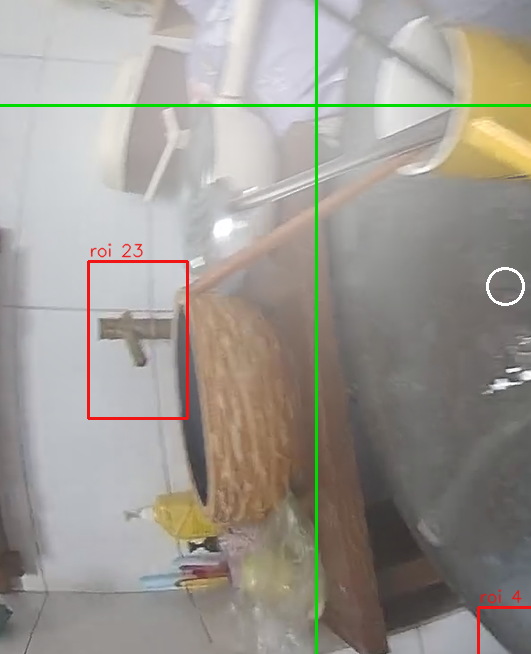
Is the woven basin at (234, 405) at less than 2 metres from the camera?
Yep
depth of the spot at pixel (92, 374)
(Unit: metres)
1.098 metres
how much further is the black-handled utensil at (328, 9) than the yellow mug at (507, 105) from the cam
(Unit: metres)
0.046 metres
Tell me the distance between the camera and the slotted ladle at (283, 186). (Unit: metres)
0.278 metres
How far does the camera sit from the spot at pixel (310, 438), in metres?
0.761 metres
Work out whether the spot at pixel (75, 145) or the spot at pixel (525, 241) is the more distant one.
The spot at pixel (75, 145)
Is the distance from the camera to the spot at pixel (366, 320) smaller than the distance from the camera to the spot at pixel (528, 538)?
Nope
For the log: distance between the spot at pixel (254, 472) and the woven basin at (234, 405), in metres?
0.101 metres
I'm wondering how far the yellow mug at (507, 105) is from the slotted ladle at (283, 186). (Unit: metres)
0.120 metres
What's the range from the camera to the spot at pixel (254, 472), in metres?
0.742 metres
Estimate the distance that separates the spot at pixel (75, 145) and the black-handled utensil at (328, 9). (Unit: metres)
1.027 metres
